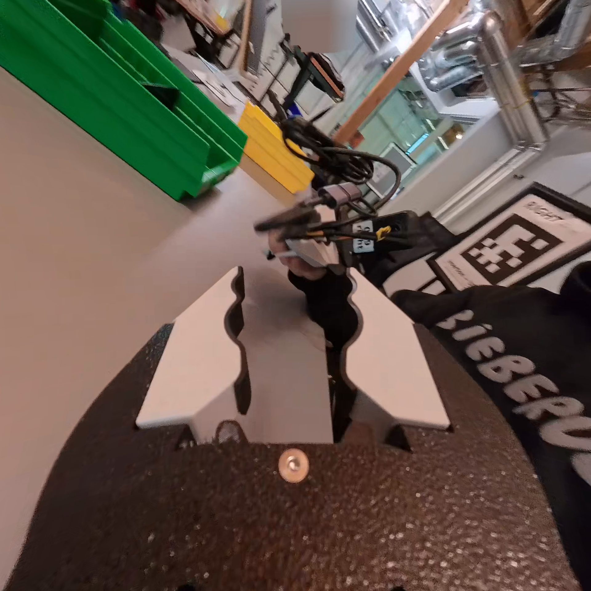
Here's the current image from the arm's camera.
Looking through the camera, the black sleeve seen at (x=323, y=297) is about 17.0 in away.
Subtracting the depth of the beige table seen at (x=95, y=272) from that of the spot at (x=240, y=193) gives 13.1 in.
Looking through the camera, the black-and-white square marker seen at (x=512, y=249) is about 23.9 in away.
